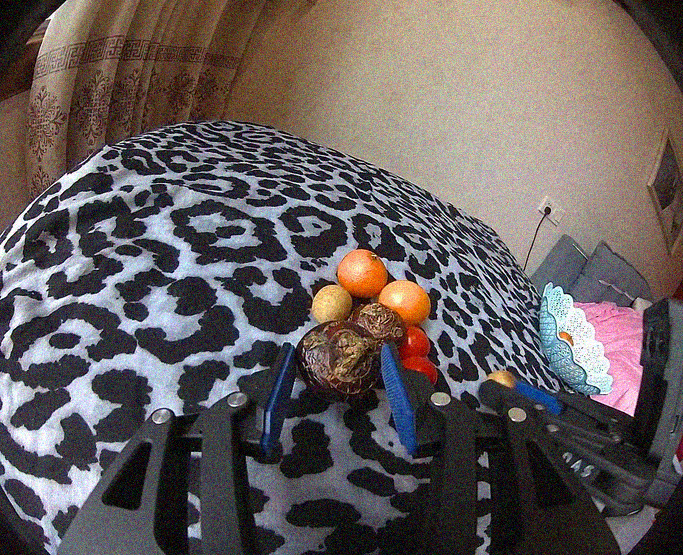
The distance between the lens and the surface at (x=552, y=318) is 258mm.
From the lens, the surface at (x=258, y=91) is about 818mm away.
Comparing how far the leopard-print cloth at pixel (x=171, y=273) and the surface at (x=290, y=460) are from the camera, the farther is the leopard-print cloth at pixel (x=171, y=273).
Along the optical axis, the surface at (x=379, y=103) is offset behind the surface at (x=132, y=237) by 677mm.
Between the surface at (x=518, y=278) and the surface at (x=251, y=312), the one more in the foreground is the surface at (x=251, y=312).
